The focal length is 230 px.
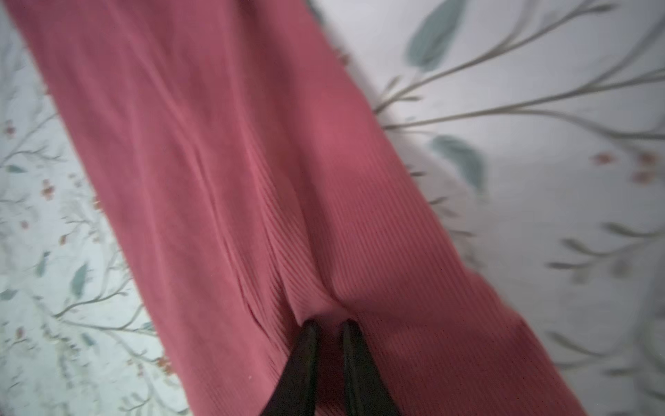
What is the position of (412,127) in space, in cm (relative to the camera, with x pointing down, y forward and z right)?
(-2.9, 9.0, 3.1)

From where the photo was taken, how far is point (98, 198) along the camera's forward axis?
0.14 m

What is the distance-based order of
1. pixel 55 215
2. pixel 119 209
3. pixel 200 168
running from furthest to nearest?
pixel 55 215 > pixel 119 209 > pixel 200 168

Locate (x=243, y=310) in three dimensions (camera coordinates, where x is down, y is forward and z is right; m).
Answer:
(0.044, 0.109, -0.041)

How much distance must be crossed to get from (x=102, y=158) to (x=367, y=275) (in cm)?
16.8

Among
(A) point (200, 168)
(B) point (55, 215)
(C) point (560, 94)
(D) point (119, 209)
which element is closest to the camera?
(C) point (560, 94)

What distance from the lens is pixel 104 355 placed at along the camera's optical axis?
0.16 meters

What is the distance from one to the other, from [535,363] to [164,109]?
17.2cm

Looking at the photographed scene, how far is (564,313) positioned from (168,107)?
17.0 cm

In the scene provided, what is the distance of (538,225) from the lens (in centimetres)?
8.0

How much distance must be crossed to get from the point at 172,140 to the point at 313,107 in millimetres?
67

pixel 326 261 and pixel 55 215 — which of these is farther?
pixel 55 215

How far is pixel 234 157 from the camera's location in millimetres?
96

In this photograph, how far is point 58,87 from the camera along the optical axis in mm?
142

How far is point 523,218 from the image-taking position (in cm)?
8.1

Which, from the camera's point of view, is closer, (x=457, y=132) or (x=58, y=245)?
(x=457, y=132)

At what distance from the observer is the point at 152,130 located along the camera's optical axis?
0.11 metres

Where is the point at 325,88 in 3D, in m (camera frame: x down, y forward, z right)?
(-0.045, 0.093, -0.003)

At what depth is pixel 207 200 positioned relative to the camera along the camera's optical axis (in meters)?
0.10

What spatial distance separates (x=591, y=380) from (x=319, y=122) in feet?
0.41

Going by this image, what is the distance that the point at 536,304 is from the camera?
82 millimetres

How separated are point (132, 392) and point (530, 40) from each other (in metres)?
0.26

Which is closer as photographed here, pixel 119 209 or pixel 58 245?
pixel 119 209
